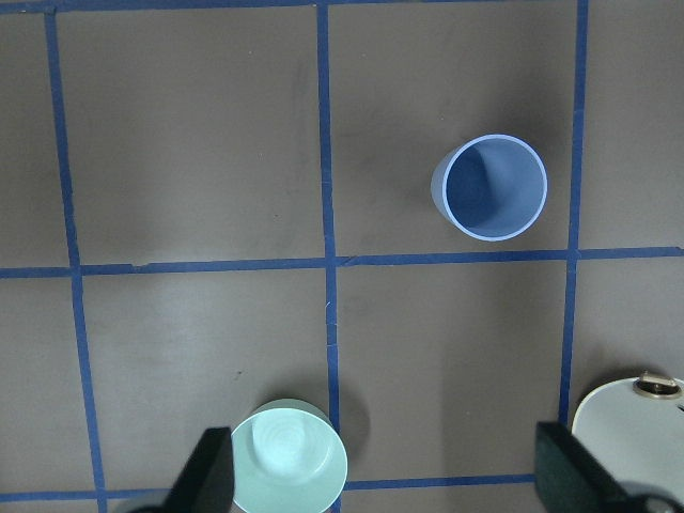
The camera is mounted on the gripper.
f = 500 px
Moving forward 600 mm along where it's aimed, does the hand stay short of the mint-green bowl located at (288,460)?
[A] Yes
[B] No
B
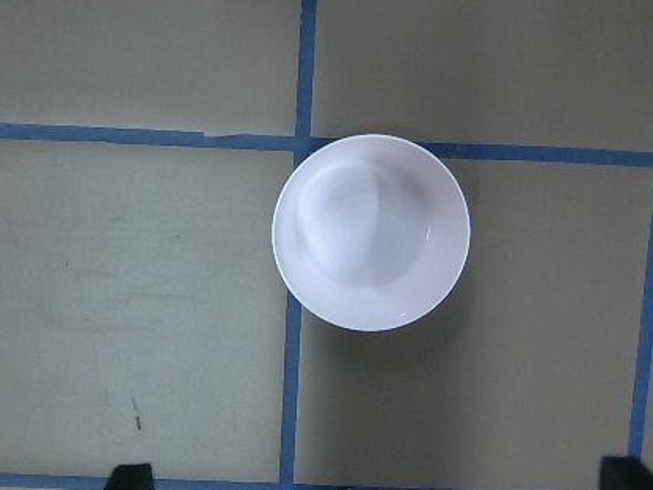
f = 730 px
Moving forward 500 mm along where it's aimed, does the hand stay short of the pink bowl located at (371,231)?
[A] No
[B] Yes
A
